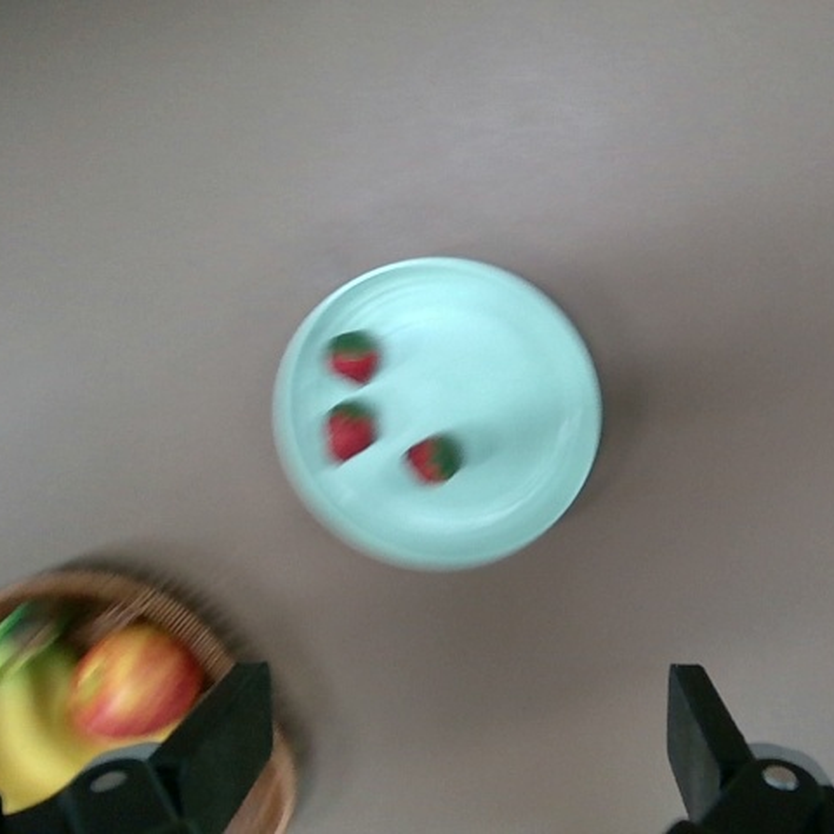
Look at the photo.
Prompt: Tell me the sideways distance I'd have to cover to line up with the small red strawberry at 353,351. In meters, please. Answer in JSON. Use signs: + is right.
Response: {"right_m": -0.088}

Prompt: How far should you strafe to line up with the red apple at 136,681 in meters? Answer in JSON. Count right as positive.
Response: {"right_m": -0.235}

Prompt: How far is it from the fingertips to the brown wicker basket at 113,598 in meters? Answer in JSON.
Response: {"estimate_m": 0.401}

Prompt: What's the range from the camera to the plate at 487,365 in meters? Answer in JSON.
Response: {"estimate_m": 0.426}

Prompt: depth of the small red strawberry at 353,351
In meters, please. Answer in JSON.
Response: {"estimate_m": 0.411}

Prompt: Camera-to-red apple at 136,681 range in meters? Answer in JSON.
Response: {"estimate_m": 0.432}

